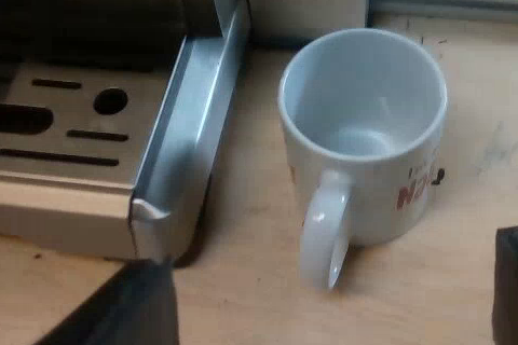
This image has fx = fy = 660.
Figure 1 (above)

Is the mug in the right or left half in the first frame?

Right

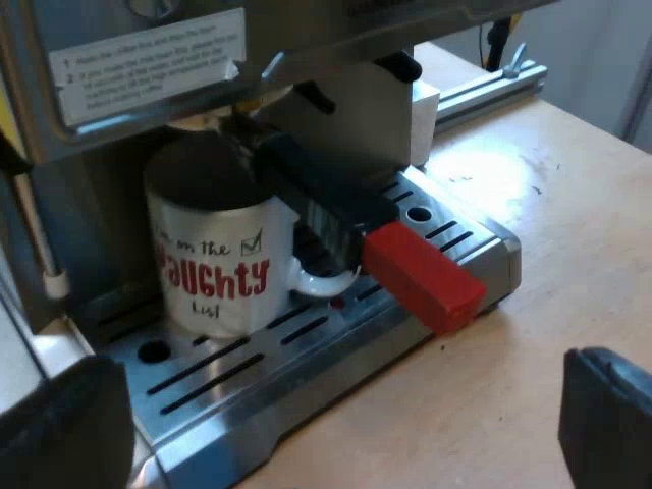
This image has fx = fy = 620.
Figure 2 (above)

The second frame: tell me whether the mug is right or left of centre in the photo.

Left

